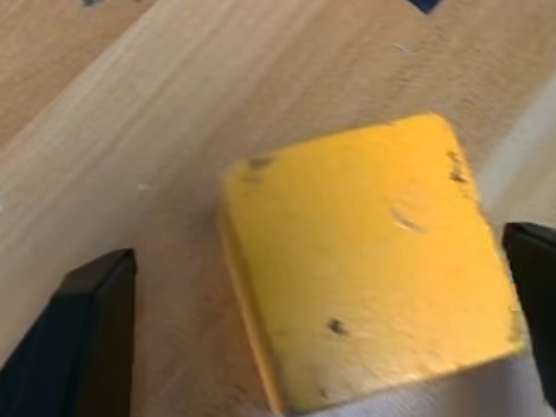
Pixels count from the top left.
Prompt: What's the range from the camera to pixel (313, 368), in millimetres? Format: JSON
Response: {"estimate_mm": 95}

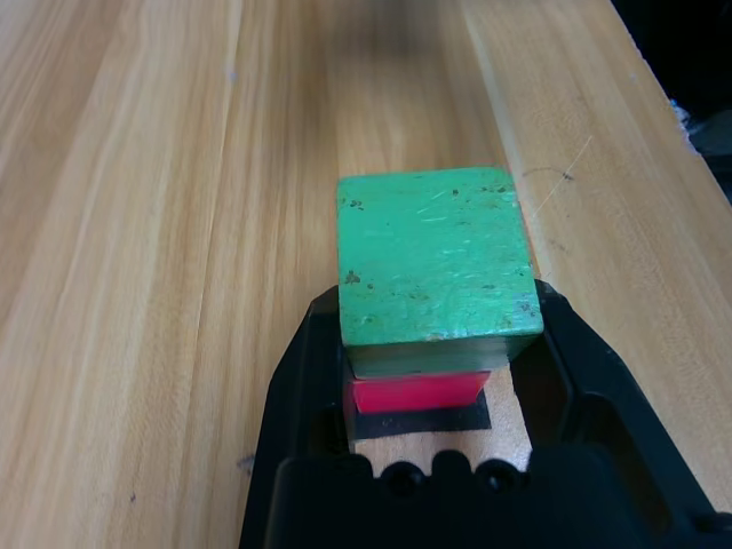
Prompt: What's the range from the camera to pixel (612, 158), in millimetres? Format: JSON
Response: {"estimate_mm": 212}

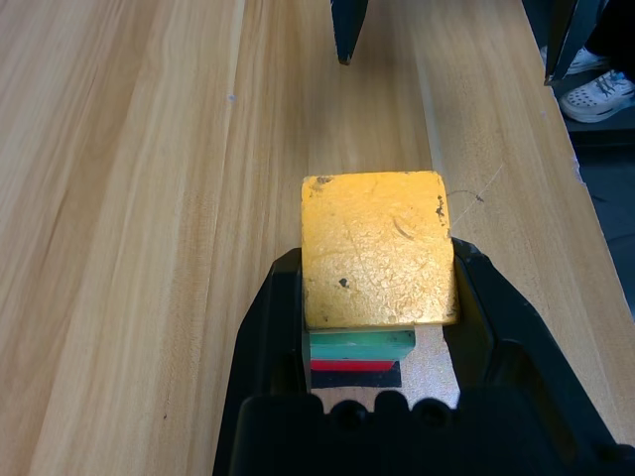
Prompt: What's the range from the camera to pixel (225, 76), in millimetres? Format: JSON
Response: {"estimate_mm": 295}

